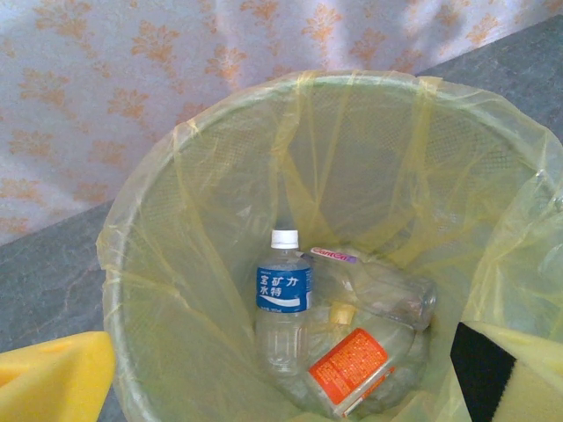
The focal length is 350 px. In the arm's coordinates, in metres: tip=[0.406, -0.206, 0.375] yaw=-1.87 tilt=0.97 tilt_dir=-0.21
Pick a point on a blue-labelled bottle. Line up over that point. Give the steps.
Blue-labelled bottle: pixel (284, 274)
Spot straight below the gripper: (323, 388)
Gap right in the picture ≈ -0.032 m
Gap up in the picture ≈ 0.108 m
Picture right, in the arm's axes = (cos(yaw), sin(yaw)) = (cos(-1.87), sin(-1.87)) = (-0.295, -0.956)
Picture up, in the arm's axes = (-sin(yaw), cos(yaw)) = (0.956, -0.295)
Move = gap right × picture right + gap up × picture up = -0.032 × (-0.295, -0.956) + 0.108 × (0.956, -0.295) = (0.113, -0.001) m
Target = tip + move = (0.406, -0.206) + (0.113, -0.001) = (0.519, -0.207) m
Length of the move = √(0.113² + (-0.001)²) = 0.113 m
Already lined up (within 0.02 m)? 0.113 ≥ 0.02, so no
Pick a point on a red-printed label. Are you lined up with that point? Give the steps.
Red-printed label: pixel (345, 368)
Spot straight below the gripper: (323, 388)
Gap right in the picture ≈ 0.024 m
Gap up in the picture ≈ 0.018 m
Picture right, in the arm's axes = (cos(yaw), sin(yaw)) = (cos(-1.87), sin(-1.87)) = (-0.295, -0.956)
Picture up, in the arm's axes = (-sin(yaw), cos(yaw)) = (0.956, -0.295)
Move = gap right × picture right + gap up × picture up = 0.024 × (-0.295, -0.956) + 0.018 × (0.956, -0.295) = (0.010, -0.028) m
Target = tip + move = (0.406, -0.206) + (0.010, -0.028) = (0.416, -0.234) m
Length of the move = √(0.010² + (-0.028)²) = 0.030 m
Lined up (within 0.02 m)? 0.030 ≥ 0.02, so no
